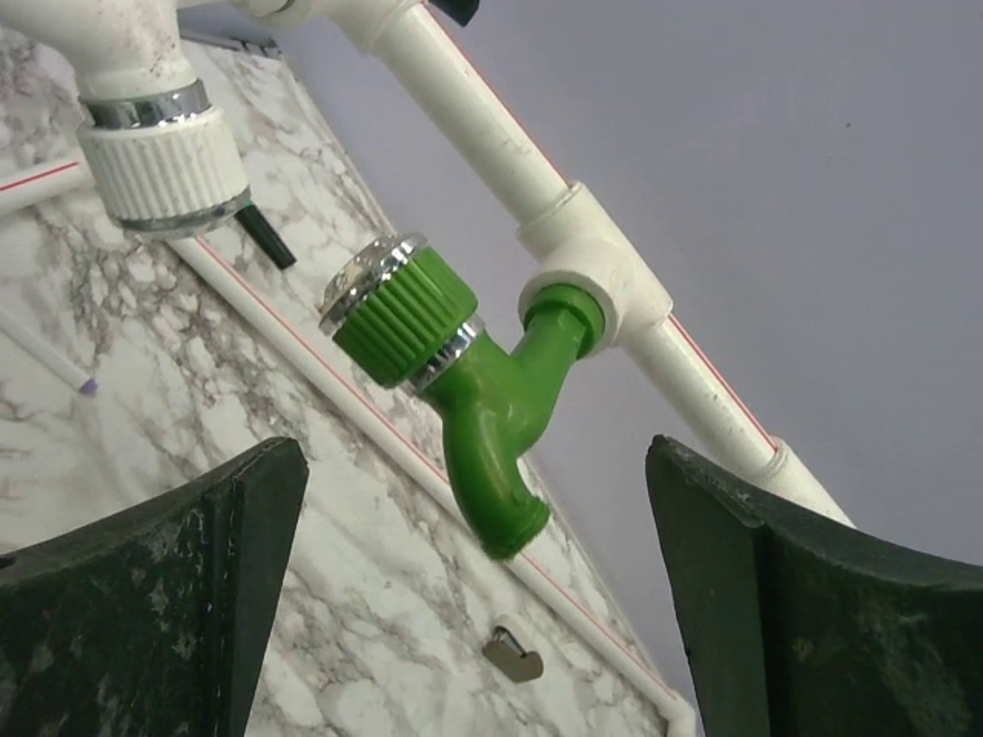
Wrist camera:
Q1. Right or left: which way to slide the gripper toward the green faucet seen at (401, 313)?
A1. Relative to my fingers, the green faucet seen at (401, 313) is on my left.

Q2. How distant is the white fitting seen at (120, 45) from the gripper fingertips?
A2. Distance from the fingertips to the white fitting seen at (120, 45): 126 mm.

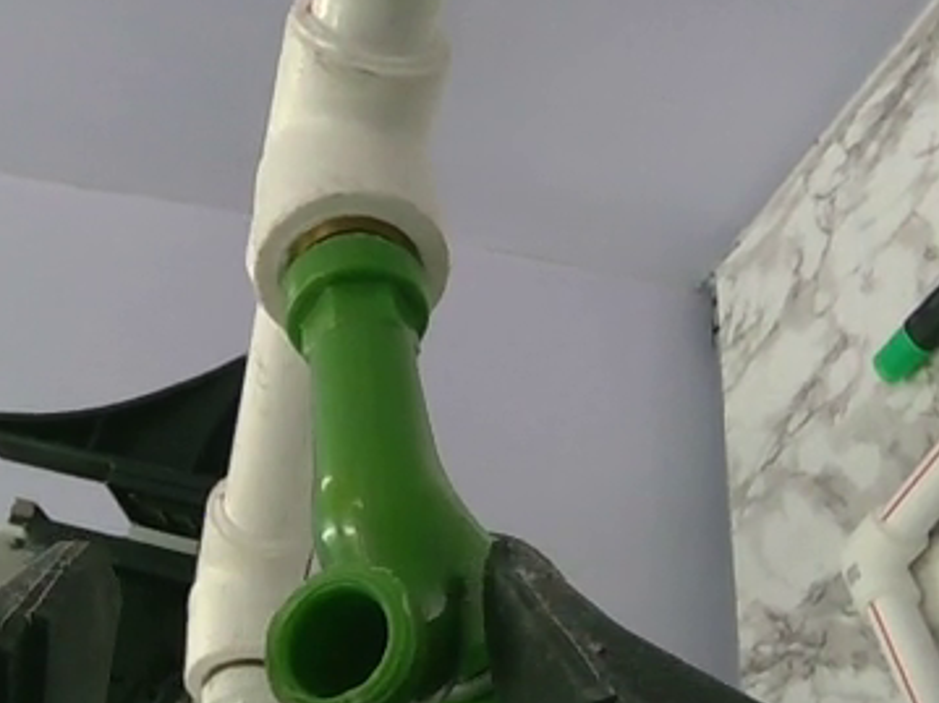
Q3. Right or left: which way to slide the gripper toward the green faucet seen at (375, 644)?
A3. Relative to my fingers, the green faucet seen at (375, 644) is on my right.

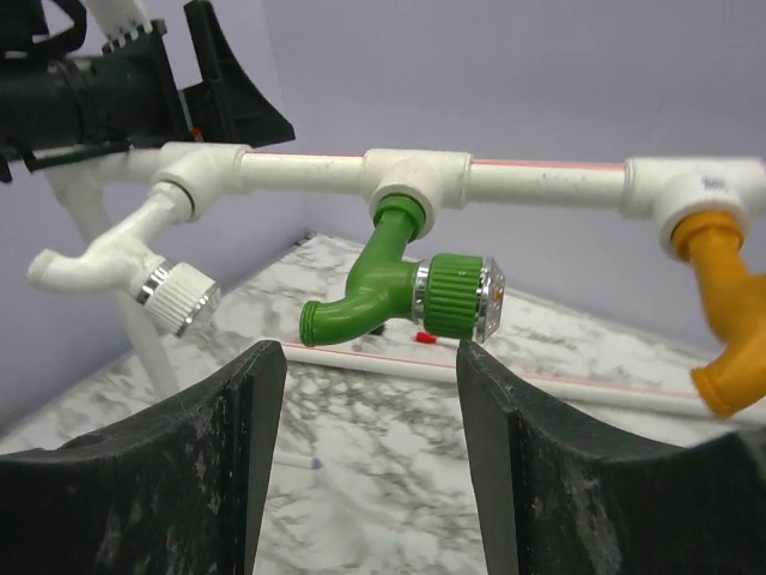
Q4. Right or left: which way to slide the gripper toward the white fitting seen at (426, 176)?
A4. Relative to my fingers, the white fitting seen at (426, 176) is on my right.

